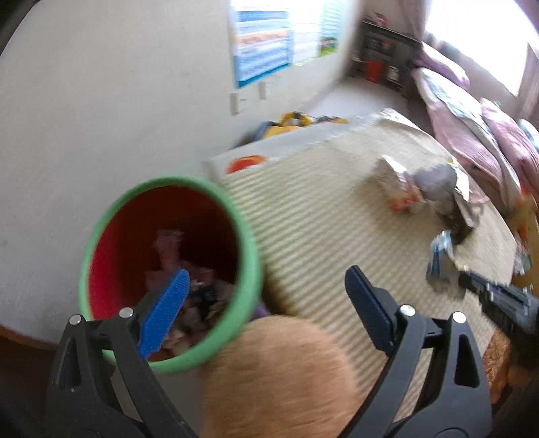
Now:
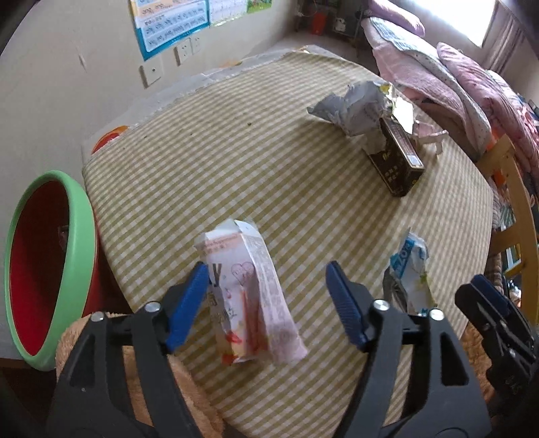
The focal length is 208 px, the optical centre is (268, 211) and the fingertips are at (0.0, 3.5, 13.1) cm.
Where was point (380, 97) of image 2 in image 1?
[455, 178]
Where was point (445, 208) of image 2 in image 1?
[482, 254]
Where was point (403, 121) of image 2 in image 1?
[462, 191]
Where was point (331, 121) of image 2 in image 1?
[420, 188]
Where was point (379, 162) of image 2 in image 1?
[447, 220]
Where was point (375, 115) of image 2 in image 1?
[449, 189]
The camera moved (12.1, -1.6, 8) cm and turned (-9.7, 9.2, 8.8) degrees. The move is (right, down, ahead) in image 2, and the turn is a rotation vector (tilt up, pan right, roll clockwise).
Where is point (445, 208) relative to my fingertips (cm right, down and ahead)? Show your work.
In image 1: (482, 254)
Lens distortion: too large to triangulate
Depth by eye ~ 19.8 cm
Right of the camera ~ 23.2 cm
Down from the camera ~ -0.4 cm
From the fingertips = (right, down, depth) - fingertips = (23.2, -0.4, 19.8) - (0.0, 3.5, 13.1) = (23.2, -3.9, 6.7) cm
If I closed now, would that point be between the fingertips? no
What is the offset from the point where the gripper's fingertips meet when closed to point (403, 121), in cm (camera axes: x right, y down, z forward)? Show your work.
In image 1: (462, 191)
Lens distortion: too large to triangulate
Depth by eye ~ 20.6 cm
Right of the camera ~ 17.4 cm
Down from the camera ~ -11.6 cm
From the fingertips = (right, down, depth) - fingertips = (17.4, -11.6, 20.6) - (0.0, 3.5, 13.1) = (17.4, -15.1, 7.5) cm
If I closed now, would that point be between the fingertips? no
